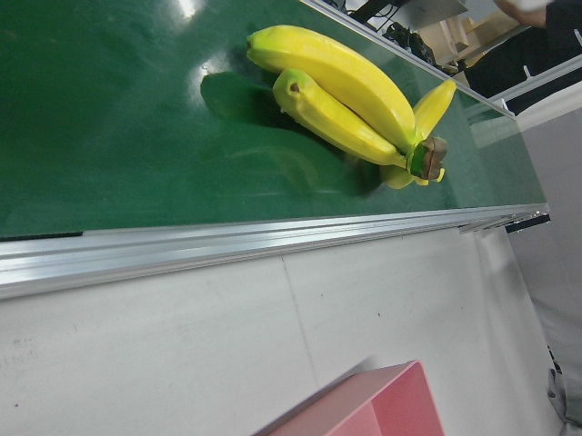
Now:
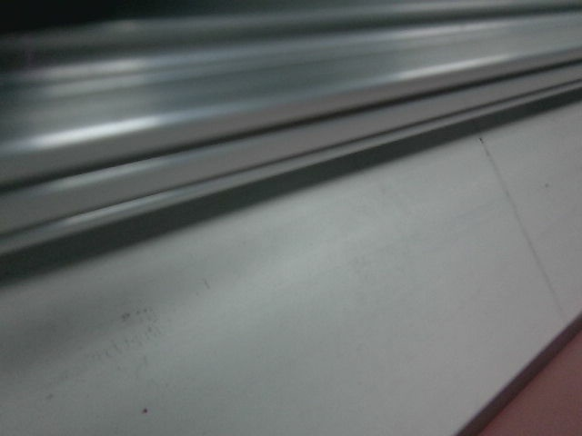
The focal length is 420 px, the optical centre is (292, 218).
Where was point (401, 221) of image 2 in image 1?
[217, 305]
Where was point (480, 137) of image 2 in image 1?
[282, 258]
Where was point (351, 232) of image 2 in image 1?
[181, 307]
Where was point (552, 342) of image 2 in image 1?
[305, 400]
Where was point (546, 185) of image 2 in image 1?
[322, 295]
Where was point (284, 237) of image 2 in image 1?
[134, 305]
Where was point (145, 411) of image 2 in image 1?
[16, 405]
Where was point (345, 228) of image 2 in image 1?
[177, 304]
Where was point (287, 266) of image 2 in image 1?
[133, 324]
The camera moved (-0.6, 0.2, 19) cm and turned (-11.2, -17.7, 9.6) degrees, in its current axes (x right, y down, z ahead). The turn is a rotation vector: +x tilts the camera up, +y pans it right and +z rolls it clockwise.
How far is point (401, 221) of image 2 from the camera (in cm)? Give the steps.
In image 1: (217, 305)
Lens distortion: small
Without the rotation = (217, 305) rotated by (11.2, 17.7, -9.6) degrees = (356, 221)
Parallax in x = 356 - 401 = -45 px
Pixels from centre = 356 - 292 = 64 px
Depth = (focal length * move right - pixels from centre * move ahead) / parallax = (420 * (-0.6) - 64 * 19) / (-45) = (-252 - 1216) / (-45) = -1468 / (-45) = 32.6 cm
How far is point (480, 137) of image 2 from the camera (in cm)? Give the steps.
In image 1: (282, 258)
Lens distortion: small
Without the rotation = (282, 258) rotated by (11.2, 17.7, -9.6) degrees = (415, 165)
Parallax in x = 415 - 480 = -65 px
Pixels from centre = 415 - 292 = 123 px
Depth = (focal length * move right - pixels from centre * move ahead) / parallax = (420 * (-0.6) - 123 * 19) / (-65) = (-252 - 2337) / (-65) = -2589 / (-65) = 39.8 cm
